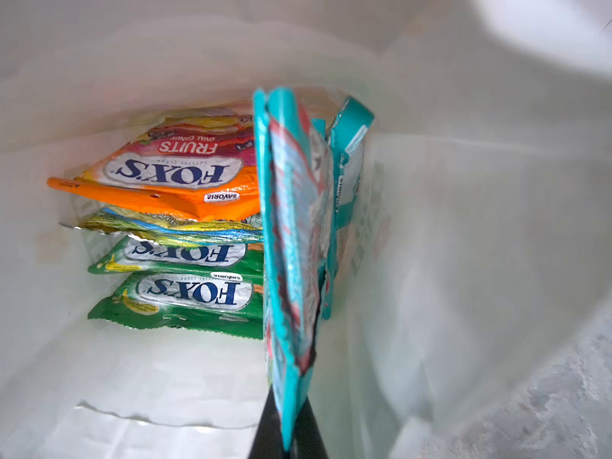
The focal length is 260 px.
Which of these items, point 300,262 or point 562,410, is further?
point 562,410

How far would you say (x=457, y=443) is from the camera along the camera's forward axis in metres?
0.223

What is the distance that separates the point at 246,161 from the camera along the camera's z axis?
0.170 m

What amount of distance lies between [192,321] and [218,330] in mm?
22

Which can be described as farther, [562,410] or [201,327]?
[562,410]

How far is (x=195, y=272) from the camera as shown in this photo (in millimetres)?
191

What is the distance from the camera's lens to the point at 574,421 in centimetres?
23.7

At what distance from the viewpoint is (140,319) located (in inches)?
7.42

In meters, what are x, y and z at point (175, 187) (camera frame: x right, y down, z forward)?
(-0.085, -0.025, 0.162)

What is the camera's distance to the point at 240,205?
0.159 m

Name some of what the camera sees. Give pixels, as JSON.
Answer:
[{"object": "paper bag", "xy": [489, 238]}, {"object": "teal packet", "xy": [290, 238]}]

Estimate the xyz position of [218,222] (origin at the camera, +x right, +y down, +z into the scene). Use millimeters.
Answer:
(-58, -4, 165)

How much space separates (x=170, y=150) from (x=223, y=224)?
0.064 metres

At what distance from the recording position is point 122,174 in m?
0.165

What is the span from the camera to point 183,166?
0.169 metres

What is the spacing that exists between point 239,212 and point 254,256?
4.5 centimetres

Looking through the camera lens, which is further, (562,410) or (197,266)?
(562,410)

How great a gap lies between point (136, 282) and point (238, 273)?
87 mm
